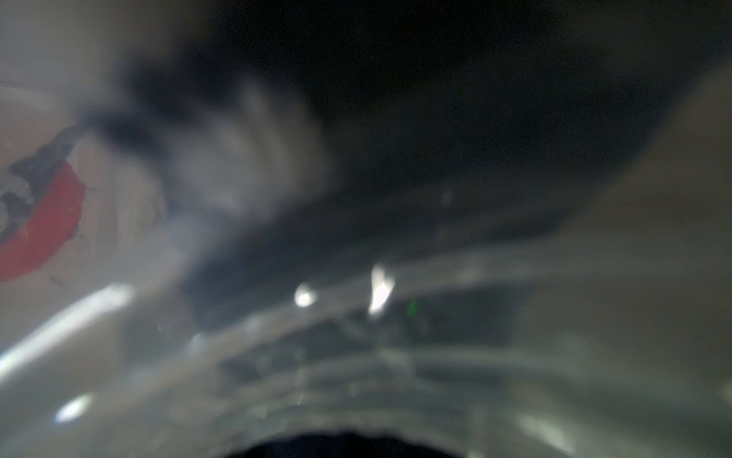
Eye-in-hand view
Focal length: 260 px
> What's the camera depth reading for the point at (481, 372) (cm)? Roughly is fine.
9
> From where this photo was taken, how far away is the point at (547, 432) (cm)? Roughly is fine.
10
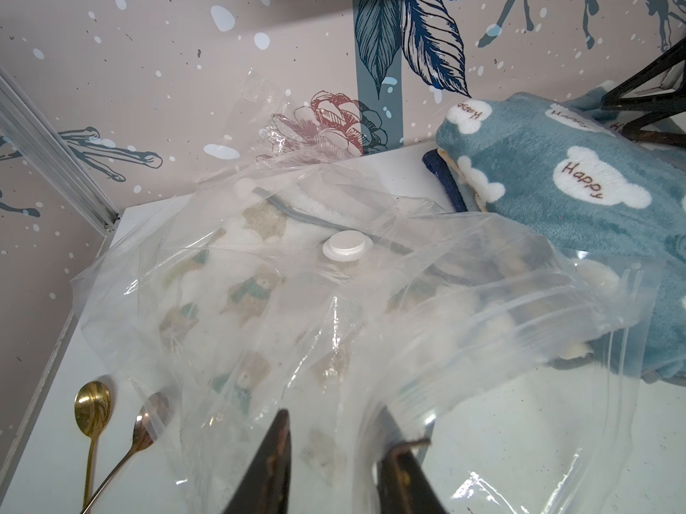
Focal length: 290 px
> What's the camera depth reading for the point at (144, 120) (cm)? Roughly is fine.
50
> From where this photo was taken, how far away is the point at (75, 449) (cm)? Roughly is fine.
31
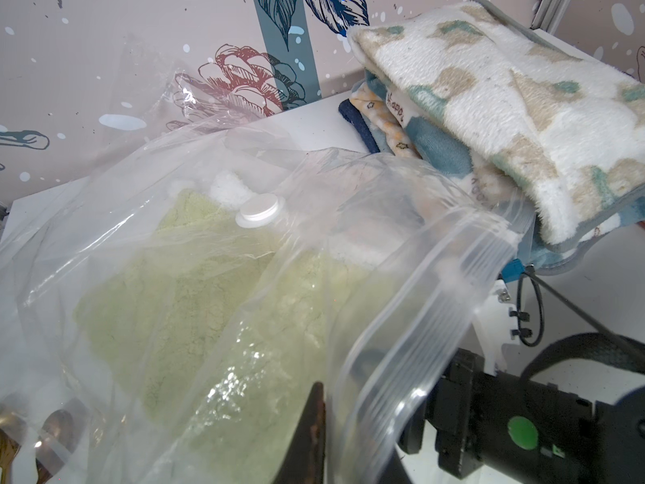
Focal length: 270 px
> What's the camera depth reading for the point at (201, 37) (cm)? Roughly is fine.
45
> From where this photo was taken, how far away is the point at (89, 162) (cm)? Roughly is fine.
52
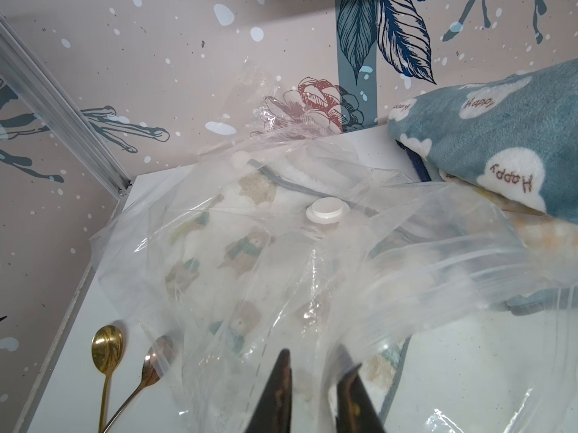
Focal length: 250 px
> What's the camera depth reading for the point at (537, 40) (cm)? Roughly is fine.
52
> From where this photo was taken, how far away is the point at (37, 93) (cm)? Roughly is fine.
48
